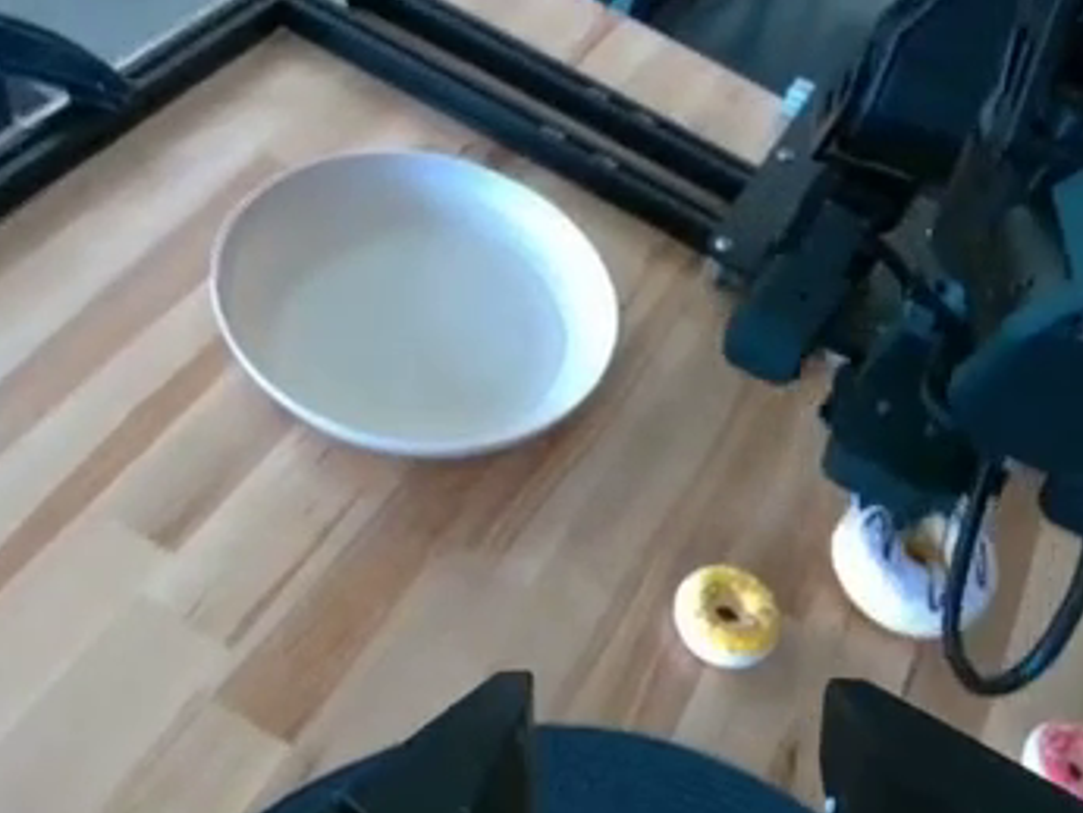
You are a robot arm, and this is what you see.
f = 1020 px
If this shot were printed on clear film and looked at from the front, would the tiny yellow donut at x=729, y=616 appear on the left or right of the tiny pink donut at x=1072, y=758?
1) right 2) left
2

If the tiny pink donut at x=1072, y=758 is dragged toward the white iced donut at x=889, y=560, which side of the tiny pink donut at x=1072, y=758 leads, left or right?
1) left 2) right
1

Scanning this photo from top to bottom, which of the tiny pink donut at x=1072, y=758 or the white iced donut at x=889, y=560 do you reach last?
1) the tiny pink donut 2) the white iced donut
1

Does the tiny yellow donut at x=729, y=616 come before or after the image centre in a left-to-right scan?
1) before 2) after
2

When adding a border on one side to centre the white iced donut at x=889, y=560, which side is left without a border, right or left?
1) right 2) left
2

